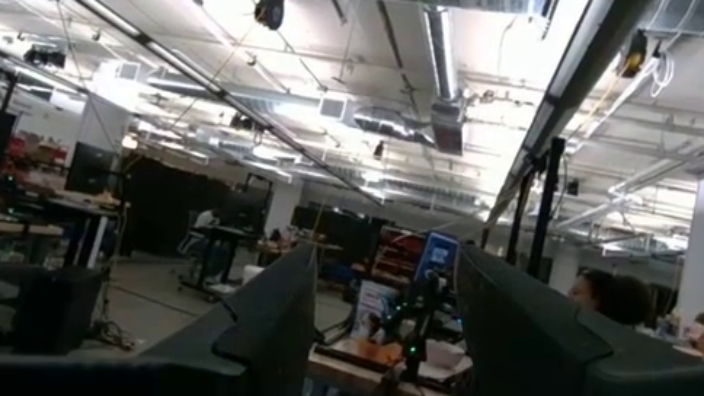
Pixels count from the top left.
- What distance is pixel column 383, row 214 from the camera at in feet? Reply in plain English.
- Roughly 19.1 feet from the viewpoint.
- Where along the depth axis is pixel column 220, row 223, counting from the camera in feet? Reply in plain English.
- The depth is 19.4 feet.
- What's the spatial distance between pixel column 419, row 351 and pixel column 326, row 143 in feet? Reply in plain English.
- Roughly 13.9 feet in a straight line.
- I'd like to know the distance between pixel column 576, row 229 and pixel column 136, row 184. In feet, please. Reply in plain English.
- Somewhere around 17.9 feet.
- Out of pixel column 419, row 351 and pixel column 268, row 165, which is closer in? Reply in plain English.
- Pixel column 419, row 351 sits closer.
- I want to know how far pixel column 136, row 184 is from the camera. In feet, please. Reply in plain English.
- I'd say 19.8 feet.
